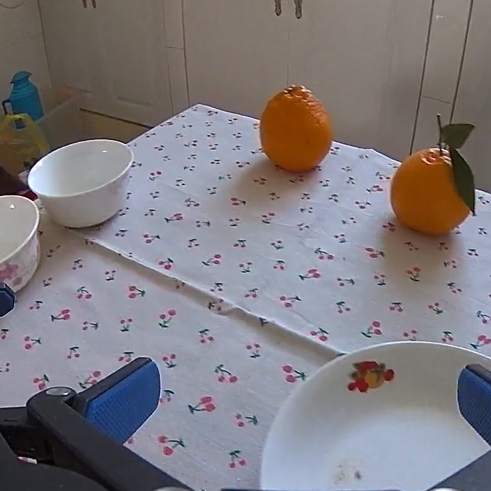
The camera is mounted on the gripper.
From where this photo was taken, how far away is the orange located at x=296, y=133 (centimeters)? Just the number.
Answer: 47
How far away does the cherry-print cloth located at x=234, y=271 sit from the point where this was shot (centimeters)? Just the number.
Answer: 39
Width of the orange located at x=296, y=133 please. Use centimeters. Just the number.
Answer: 8
Work out which of the fruit-print plate located at x=376, y=419 and the bowl located at x=89, y=192 is closer to the camera.
Answer: fruit-print plate
Work out how far the orange located at x=296, y=133 is from the fruit-print plate located at x=376, y=419. Use centimeters. Just the number.
Answer: 31
Let me check the distance from the bowl located at x=89, y=192 to the cherry-print cloth located at x=234, y=271. Use centimeters. Just the number.
Answer: 15
